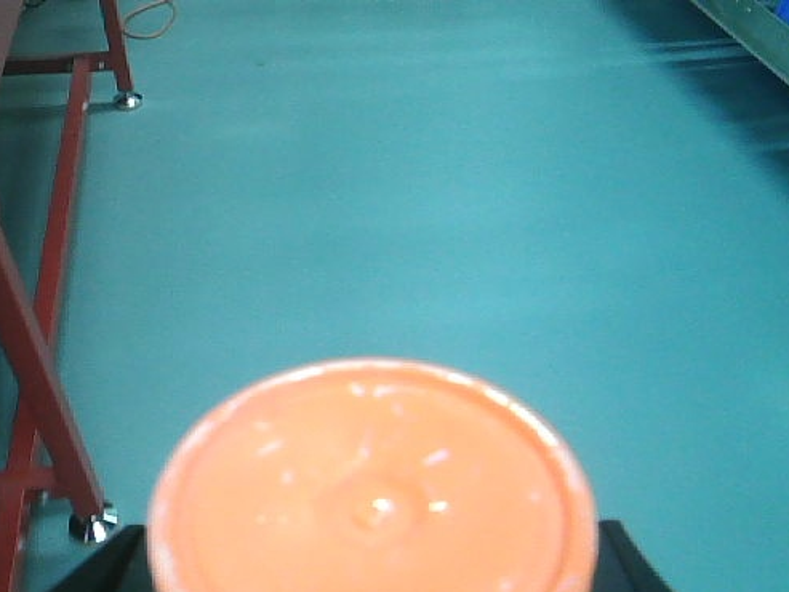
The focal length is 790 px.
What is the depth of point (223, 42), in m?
2.487
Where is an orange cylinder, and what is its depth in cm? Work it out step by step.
Position in the image: (373, 514)
Edges: (149, 563), (594, 563)
Apparent size = 594 − 149 = 445 px
True size ≈ 5.1 cm
Depth = focal length × true size ÷ apparent size = 790 × 5.1 ÷ 445 = 9.1 cm
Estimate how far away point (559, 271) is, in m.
1.731
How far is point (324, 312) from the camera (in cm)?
162.7
